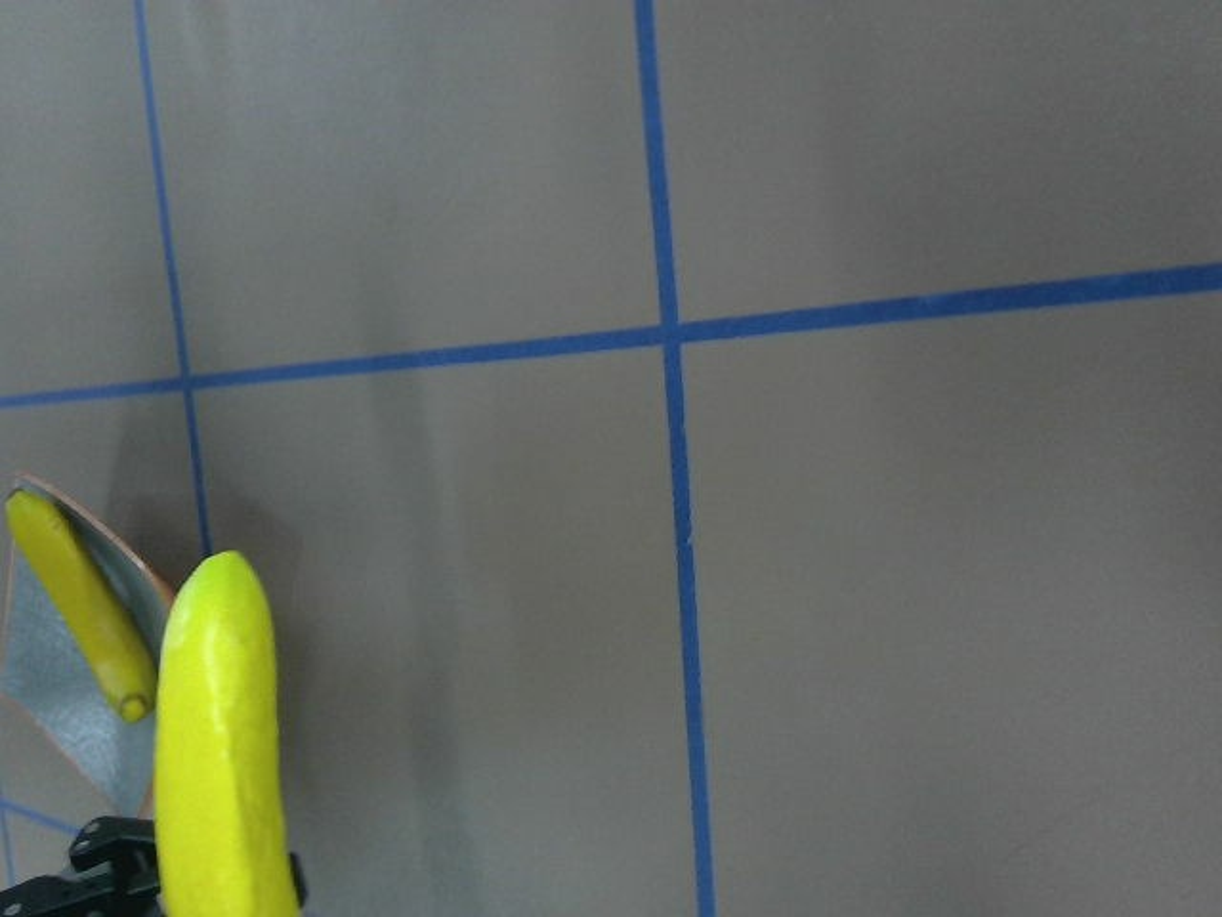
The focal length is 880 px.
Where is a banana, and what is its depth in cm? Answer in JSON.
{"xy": [107, 639], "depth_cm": 64.2}
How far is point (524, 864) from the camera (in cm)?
53.9
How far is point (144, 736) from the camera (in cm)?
64.2
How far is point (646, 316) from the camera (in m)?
0.447
